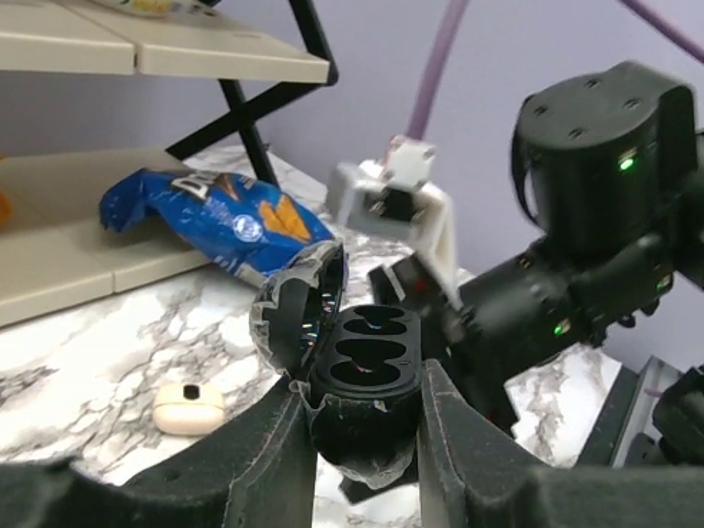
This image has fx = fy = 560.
What is the true 3D distance from the surface at [618, 460] to the surface at [450, 215]? (Unit: meters)

0.450 metres

Estimate depth: the surface at [618, 460]. (Unit: meters)

0.559 metres

In this image, is the surface at [145, 399] over 0.2 metres away from the camera?

Yes

how far apart the surface at [587, 464] and the surface at [145, 399]
(Unit: meters)

0.423 metres

Let me know how far beyond the surface at [450, 215] the surface at [231, 284] sits along the viewing direction. (Unit: meters)

0.373 metres

